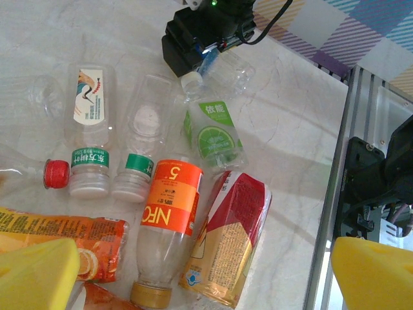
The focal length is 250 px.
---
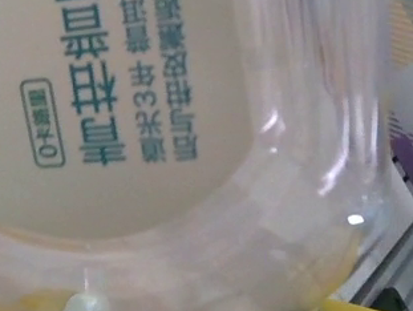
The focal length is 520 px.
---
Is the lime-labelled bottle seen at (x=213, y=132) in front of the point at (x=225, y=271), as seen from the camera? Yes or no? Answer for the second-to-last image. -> No
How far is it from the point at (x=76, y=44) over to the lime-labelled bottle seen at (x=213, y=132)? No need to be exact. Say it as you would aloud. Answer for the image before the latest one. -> Ten inches
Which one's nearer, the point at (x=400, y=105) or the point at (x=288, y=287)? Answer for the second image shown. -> The point at (x=288, y=287)
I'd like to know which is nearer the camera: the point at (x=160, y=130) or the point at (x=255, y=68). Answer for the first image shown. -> The point at (x=160, y=130)
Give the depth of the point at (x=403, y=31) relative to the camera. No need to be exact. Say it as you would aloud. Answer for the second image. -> Twenty-seven inches
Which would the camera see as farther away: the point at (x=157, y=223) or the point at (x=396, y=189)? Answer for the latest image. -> The point at (x=396, y=189)
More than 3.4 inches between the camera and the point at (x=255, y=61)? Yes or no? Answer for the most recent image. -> No
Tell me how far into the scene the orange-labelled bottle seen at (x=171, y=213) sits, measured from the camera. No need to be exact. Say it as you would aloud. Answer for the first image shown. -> Ten inches
